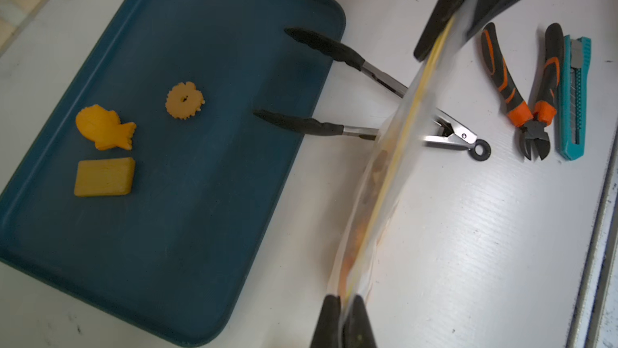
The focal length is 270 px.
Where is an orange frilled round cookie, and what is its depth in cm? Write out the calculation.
Location: (185, 100)
Endpoints: (172, 89), (196, 113)
Span in pixels = sqrt((196 - 172)**2 + (113 - 89)**2) = 34 px
Actual span ~ 4.0 cm
Distance = focal length * actual span / span in pixels = 270 * 4.0 / 34 = 31.8 cm
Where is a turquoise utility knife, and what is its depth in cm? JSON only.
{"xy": [574, 95], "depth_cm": 30.8}
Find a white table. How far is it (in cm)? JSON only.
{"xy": [481, 250], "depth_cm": 27.5}
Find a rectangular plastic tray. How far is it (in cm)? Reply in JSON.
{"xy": [192, 209], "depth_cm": 28.1}
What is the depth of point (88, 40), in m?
0.335
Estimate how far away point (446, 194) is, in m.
0.288
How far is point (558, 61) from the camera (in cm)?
30.4
